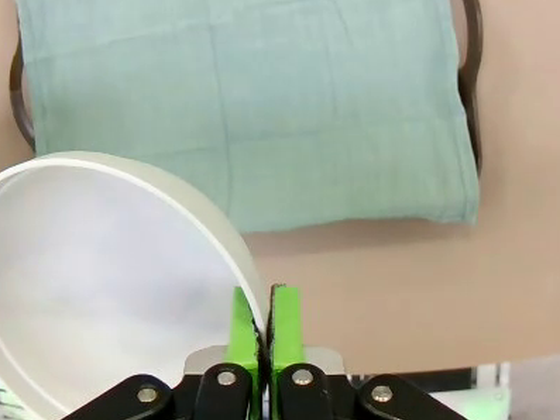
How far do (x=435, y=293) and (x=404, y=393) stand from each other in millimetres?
352

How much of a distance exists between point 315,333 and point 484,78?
26.9 cm

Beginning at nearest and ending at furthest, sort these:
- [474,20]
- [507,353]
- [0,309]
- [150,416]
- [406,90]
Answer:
[150,416]
[0,309]
[474,20]
[406,90]
[507,353]

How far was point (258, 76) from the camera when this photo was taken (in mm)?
411

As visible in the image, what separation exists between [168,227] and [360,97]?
276 millimetres

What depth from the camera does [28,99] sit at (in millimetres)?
460

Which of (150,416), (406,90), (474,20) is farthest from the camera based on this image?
(406,90)

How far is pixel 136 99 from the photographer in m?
0.439

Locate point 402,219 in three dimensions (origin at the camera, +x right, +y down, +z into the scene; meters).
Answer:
(0.104, 0.008, 0.425)

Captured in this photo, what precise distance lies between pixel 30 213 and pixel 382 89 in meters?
0.304

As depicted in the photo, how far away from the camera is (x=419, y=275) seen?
432 millimetres

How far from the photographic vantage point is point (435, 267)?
42.8 centimetres

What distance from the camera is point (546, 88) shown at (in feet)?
1.230

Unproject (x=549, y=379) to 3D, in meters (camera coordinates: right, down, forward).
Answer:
(0.801, 0.514, 1.323)

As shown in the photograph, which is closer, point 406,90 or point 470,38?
point 470,38

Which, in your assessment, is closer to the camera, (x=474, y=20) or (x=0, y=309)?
(x=0, y=309)

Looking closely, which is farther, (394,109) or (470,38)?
(394,109)

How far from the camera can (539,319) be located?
0.419 meters

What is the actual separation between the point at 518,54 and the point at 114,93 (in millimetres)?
354

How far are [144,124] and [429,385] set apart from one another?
0.452 meters

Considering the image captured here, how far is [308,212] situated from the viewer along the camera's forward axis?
41.4 centimetres

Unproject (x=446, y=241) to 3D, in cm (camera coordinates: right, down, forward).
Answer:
(14.2, 2.8, 42.1)

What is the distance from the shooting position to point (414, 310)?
1.444ft
